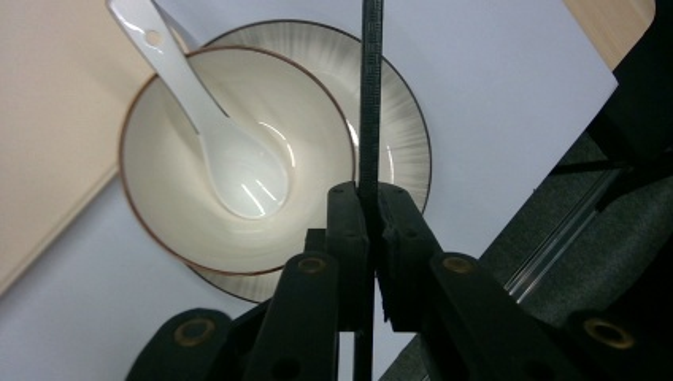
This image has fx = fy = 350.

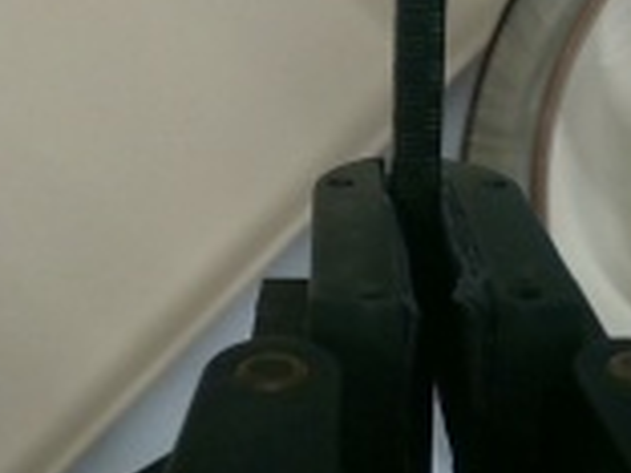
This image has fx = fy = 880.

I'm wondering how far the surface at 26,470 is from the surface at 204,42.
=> approx. 10.5cm
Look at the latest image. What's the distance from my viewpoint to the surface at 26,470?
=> approx. 20.3cm
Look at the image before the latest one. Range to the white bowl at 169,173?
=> approx. 19.5cm
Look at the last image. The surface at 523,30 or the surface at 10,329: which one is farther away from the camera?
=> the surface at 10,329
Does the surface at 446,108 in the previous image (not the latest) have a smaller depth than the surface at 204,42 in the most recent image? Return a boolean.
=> false
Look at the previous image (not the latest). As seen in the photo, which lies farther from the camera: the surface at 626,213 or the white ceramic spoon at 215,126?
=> the surface at 626,213
